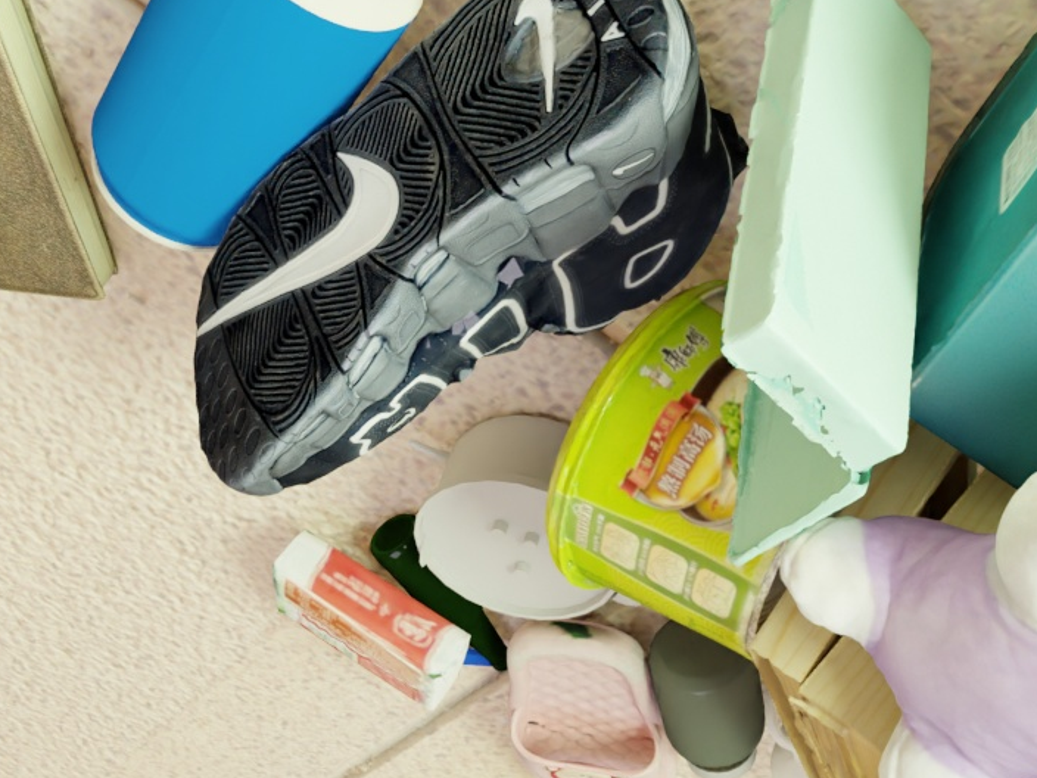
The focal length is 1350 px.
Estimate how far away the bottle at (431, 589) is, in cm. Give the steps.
Edges: (389, 518), (501, 671)
Real size: about 10.9 cm
Size in the image = sqrt((501 - 389)^2 + (671 - 518)^2) = 190 px
Distance = focal length * real size / size in the image = 1350 * 10.9 / 190 = 77.4 cm
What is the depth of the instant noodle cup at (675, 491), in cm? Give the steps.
Edges: (684, 289), (747, 654)
Real size: about 15.2 cm
Size in the image = sqrt((747 - 684)^2 + (654 - 289)^2) = 370 px
Distance = focal length * real size / size in the image = 1350 * 15.2 / 370 = 55.5 cm
